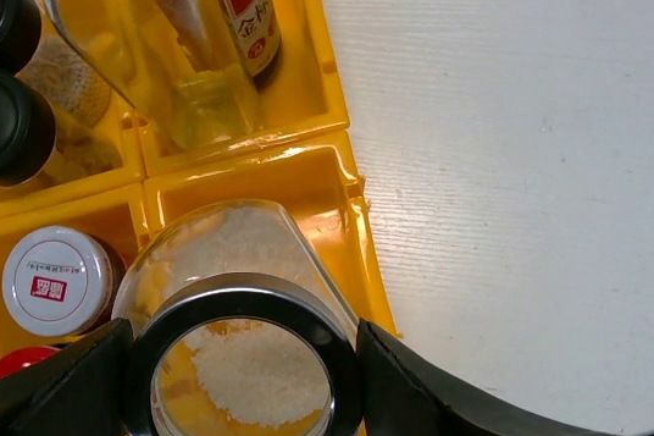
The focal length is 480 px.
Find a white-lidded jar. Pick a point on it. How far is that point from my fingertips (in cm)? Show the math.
Where the fingertips would meet: pixel (244, 332), depth ~ 14.9 cm
White-lidded jar: pixel (62, 275), depth ~ 25.7 cm
Ahead = object depth - fingertip depth = 25.7 - 14.9 = 10.8 cm
Right of the fingertips ~ -10.3 cm
Down from the fingertips ~ -1.9 cm
Total distance = sqrt(ahead**2 + right**2 + down**2) = sqrt(10.8**2 + (-10.3)**2 + (-1.9)**2) = 15.0 cm
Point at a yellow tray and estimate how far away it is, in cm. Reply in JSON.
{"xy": [298, 165], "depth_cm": 26.9}
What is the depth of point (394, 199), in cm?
33.0
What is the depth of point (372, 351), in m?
0.127
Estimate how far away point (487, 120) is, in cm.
32.4
